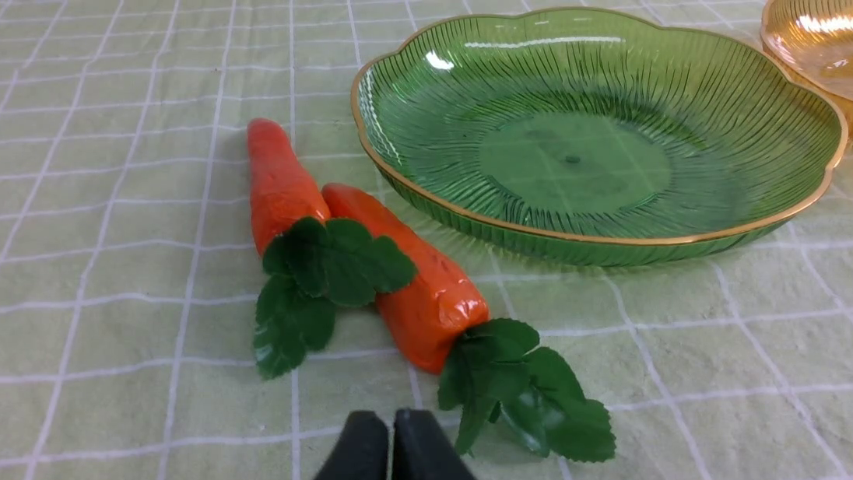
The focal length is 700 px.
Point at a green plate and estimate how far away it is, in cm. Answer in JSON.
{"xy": [606, 138], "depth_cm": 41.4}
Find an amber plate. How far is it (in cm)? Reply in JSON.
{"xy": [813, 29], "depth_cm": 46.6}
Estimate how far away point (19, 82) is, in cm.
48.5
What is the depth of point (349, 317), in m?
0.307
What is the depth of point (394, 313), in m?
0.281
